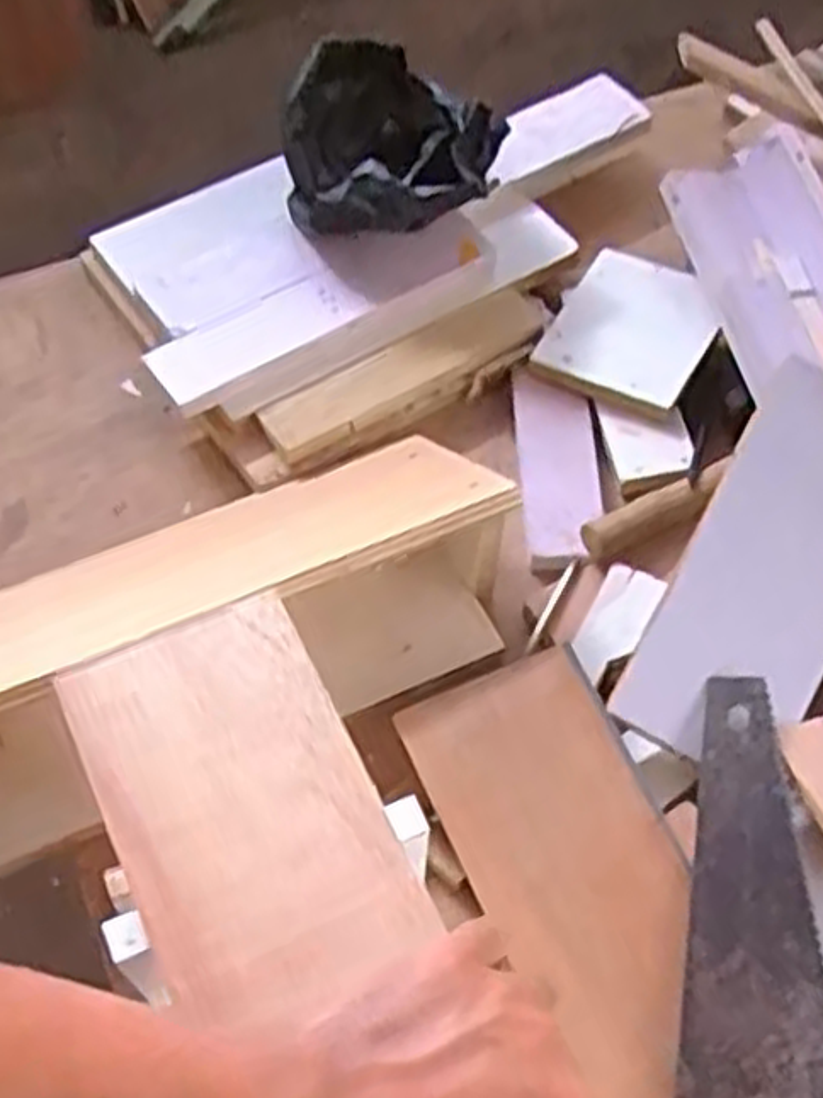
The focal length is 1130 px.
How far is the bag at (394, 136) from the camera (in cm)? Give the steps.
Opposite edges: (282, 131), (509, 131)
Actual size ≈ 19.3 cm
Size in the image = 509 − 282 = 227 px
Depth = focal length × actual size ÷ size in the image = 1130 × 19.3 ÷ 227 = 96.1 cm
